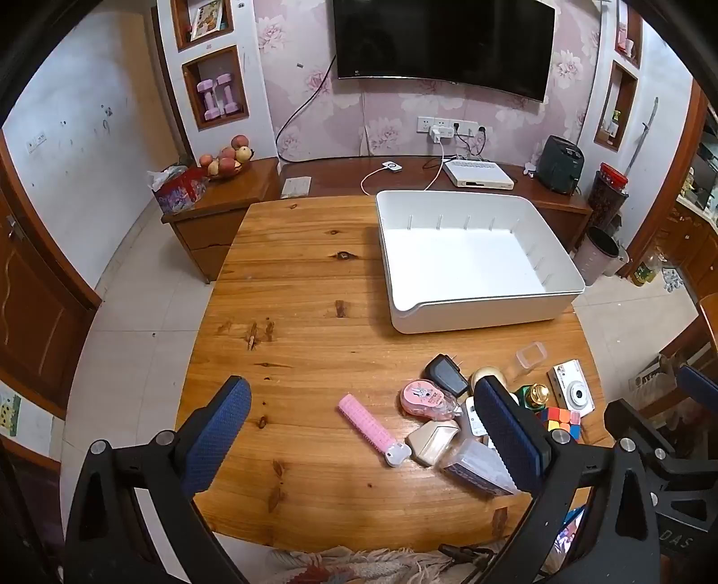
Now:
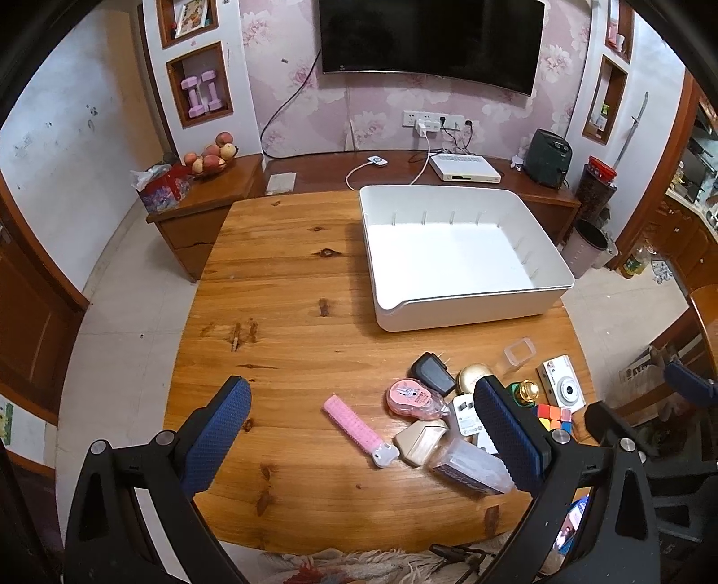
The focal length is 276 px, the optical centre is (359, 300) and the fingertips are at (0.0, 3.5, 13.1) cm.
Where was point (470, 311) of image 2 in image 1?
[484, 314]
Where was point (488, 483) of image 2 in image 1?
[498, 484]
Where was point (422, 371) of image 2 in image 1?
[436, 373]
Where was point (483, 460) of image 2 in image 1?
[492, 461]
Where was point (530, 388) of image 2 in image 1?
[540, 391]
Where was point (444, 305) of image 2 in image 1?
[459, 308]
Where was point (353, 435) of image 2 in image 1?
[367, 434]
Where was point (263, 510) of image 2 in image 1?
[274, 507]
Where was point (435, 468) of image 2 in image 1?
[446, 468]
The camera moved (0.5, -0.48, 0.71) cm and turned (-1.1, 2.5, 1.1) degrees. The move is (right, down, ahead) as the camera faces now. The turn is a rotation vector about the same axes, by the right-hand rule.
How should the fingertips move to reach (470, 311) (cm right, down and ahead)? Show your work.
Same point in image 1: (484, 314)
Lens distortion: small
With the camera's turn undone = (484, 314) rotated by (1.1, -2.5, -1.1) degrees = (470, 306)
Disparity in y = 306 - 311 = -5 px, too small to triangulate
Estimated depth ≈ 33.9 cm
Right of the camera ≈ 14.4 cm
Down from the camera ≈ 1.3 cm
Offset = (right, down, depth) - fingertips = (14.4, 1.3, 33.9) - (0.0, 3.5, 13.1) = (14.4, -2.2, 20.8) cm
Between the fingers? no
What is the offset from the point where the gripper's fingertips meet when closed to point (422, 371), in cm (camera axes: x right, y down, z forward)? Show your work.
Same point in image 1: (436, 373)
Lens distortion: small
With the camera's turn undone = (436, 373) rotated by (1.1, -2.5, -1.1) degrees = (424, 365)
Disparity in y = 365 - 371 = -6 px, too small to triangulate
Estimated depth ≈ 31.7 cm
Right of the camera ≈ 7.6 cm
Down from the camera ≈ 8.5 cm
Offset = (right, down, depth) - fingertips = (7.6, 8.5, 31.7) - (0.0, 3.5, 13.1) = (7.6, 5.0, 18.6) cm
Between the fingers? no
